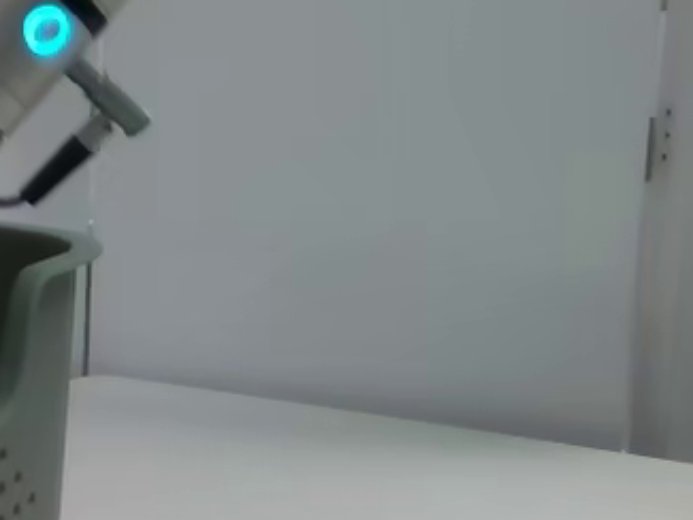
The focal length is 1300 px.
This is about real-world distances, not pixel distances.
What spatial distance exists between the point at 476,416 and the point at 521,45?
261 millimetres

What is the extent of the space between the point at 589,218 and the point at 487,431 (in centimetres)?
16.7

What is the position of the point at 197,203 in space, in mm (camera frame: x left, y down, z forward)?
(109, -41, 942)

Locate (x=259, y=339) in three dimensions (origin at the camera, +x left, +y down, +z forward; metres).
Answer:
(0.064, 0.059, 0.952)

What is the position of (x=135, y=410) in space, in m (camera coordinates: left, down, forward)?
(0.145, 0.104, 0.895)

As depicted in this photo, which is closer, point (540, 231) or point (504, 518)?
point (504, 518)

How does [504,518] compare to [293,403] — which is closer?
[504,518]

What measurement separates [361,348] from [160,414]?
0.151 m

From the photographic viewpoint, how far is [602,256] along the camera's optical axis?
887mm

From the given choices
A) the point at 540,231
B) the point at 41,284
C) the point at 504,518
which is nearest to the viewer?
the point at 41,284

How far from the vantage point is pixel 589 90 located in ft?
2.847

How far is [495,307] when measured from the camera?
91.0 cm

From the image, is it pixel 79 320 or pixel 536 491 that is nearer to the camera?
pixel 536 491

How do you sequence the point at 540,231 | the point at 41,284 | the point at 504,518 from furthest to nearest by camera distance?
the point at 540,231 → the point at 504,518 → the point at 41,284

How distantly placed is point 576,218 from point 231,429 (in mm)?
272

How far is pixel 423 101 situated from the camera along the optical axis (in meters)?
0.892

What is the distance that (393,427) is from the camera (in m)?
0.893

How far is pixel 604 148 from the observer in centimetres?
87.3

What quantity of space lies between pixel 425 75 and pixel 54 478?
534 millimetres

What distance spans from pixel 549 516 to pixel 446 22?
334 millimetres

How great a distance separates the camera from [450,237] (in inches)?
35.69

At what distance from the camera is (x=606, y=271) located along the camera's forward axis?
0.889 m

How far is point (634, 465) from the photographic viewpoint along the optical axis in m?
0.849
